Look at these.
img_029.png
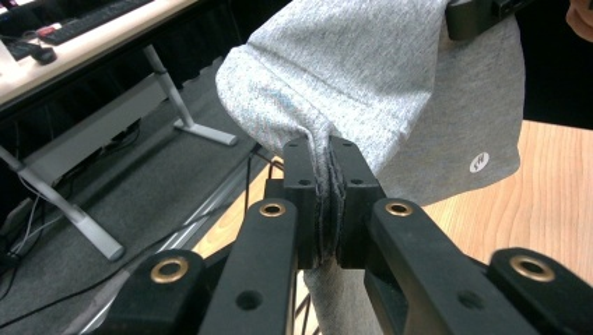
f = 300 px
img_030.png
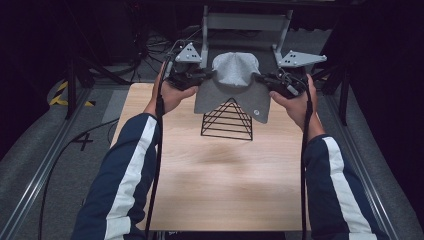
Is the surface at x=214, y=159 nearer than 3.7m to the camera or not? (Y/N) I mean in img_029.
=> Y.
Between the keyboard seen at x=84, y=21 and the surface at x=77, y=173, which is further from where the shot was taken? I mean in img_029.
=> The surface at x=77, y=173.
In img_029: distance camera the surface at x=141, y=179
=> ~1.62m.
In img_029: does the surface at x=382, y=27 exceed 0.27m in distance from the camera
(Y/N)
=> N.
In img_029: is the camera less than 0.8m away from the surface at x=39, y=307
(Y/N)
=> N.
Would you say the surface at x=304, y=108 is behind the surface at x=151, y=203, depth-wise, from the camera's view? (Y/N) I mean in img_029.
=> N.
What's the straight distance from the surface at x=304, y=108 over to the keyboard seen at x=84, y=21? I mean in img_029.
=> ~1.38m.
